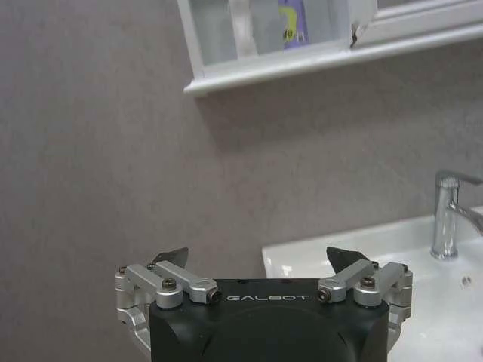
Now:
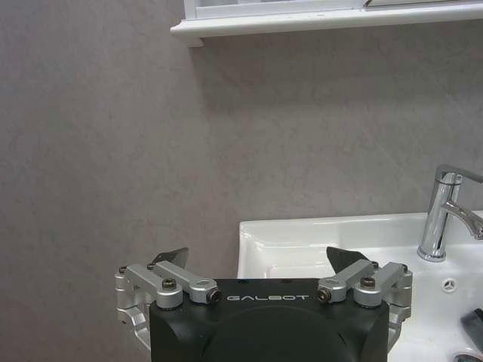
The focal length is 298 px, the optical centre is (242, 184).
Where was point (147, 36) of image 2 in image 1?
[157, 93]
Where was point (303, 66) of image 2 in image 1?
[301, 100]
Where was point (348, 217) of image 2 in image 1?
[361, 230]
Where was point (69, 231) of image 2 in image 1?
[102, 278]
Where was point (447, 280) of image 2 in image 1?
[463, 277]
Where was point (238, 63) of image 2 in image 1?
[242, 106]
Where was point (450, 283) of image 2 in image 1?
[467, 279]
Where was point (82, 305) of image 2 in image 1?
[120, 346]
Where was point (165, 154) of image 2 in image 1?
[185, 195]
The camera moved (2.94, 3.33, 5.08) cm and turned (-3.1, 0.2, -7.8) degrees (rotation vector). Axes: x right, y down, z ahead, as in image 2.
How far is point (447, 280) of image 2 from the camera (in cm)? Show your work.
Match in image 1: (463, 277)
Lens distortion: small
Without the rotation = (463, 277) rotated by (3.1, -0.2, 7.8) degrees = (444, 288)
Shift in y = 288 − 280 = 8 px, too small to triangulate
Depth ≈ 55.6 cm
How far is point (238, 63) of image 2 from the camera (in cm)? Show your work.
Match in image 1: (242, 106)
Lens distortion: small
Without the rotation = (242, 106) rotated by (3.1, -0.2, 7.8) degrees = (253, 89)
Shift in y = 89 − 63 = 26 px
Pixels from centre = 89 − 184 = -95 px
Depth = (focal length × move down − pixels from centre × move ahead) / shift = (298 × 3.33 − (-95) × 5.08) / 26 = (992.34 − (-482.6)) / 26 = 1474.94 / 26 = 56.7 cm
